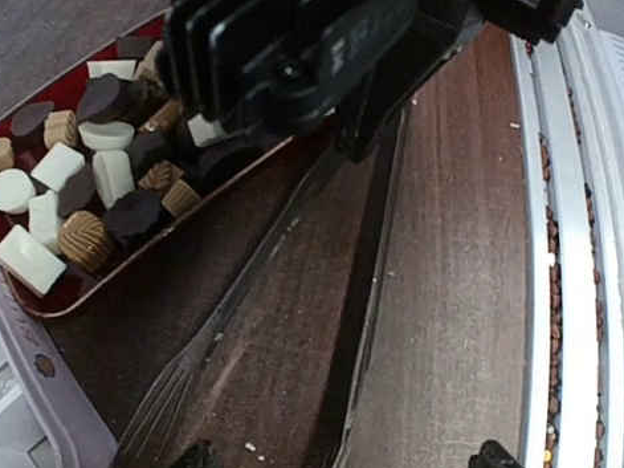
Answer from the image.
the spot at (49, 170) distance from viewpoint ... 234 millimetres.
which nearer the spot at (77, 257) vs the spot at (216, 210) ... The spot at (77, 257).
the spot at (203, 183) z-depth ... 231 millimetres.
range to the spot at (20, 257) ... 197 millimetres.
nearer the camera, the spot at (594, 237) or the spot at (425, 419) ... The spot at (425, 419).
